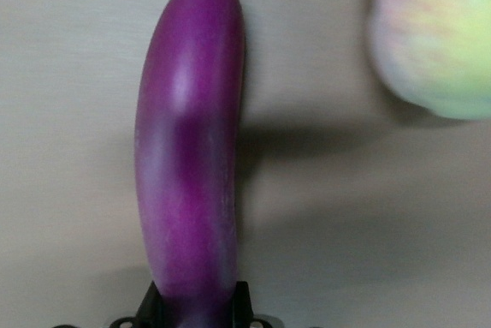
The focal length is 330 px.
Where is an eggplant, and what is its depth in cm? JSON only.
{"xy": [192, 78], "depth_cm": 10.7}
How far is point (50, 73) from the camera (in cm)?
15.7
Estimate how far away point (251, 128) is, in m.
0.16
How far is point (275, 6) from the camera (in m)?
0.14
